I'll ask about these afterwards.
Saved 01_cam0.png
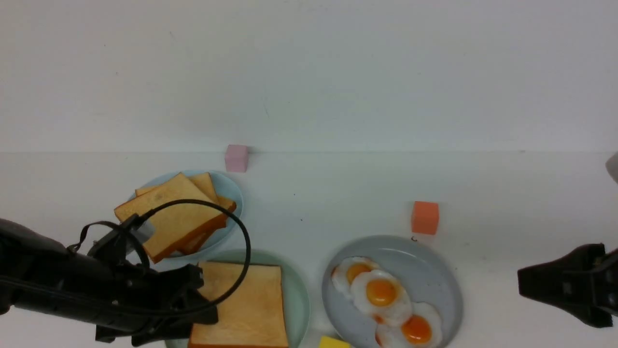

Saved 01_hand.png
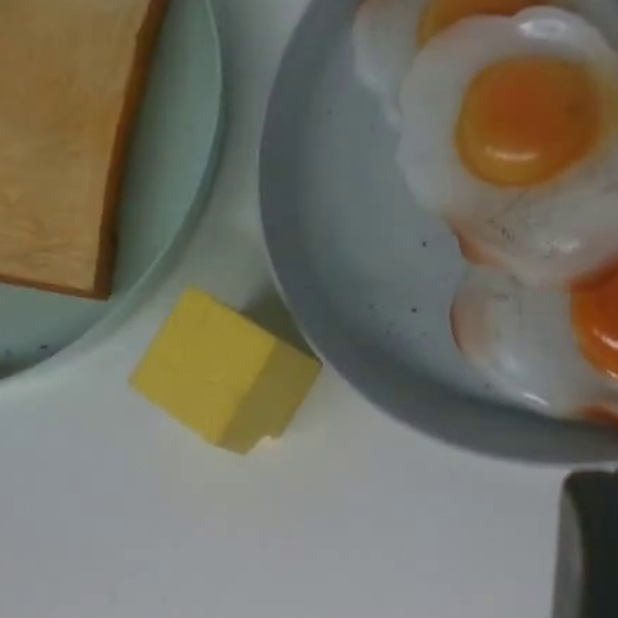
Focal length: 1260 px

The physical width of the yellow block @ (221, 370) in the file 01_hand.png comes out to 0.046 meters.
